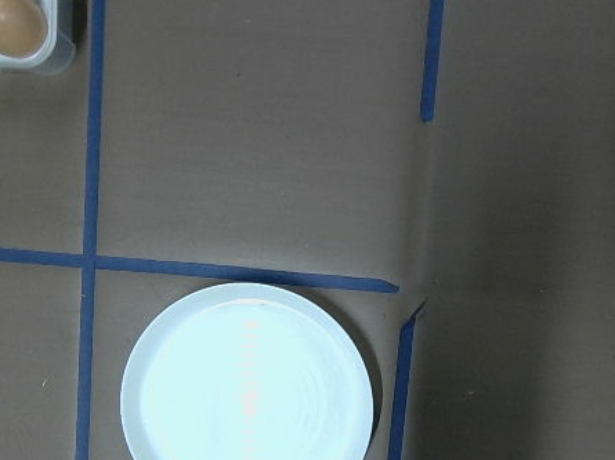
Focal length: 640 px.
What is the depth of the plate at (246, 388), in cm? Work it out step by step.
Real span ≈ 18.7 cm
Edge pixels: (123, 377), (370, 431)
Apparent span = √((370 - 123)² + (431 - 377)²) = 253 px
Depth = focal length · real span / apparent span = 640 · 18.7 / 253 = 47.3 cm
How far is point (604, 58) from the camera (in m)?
0.447
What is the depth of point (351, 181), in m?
0.461
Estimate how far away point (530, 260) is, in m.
0.463
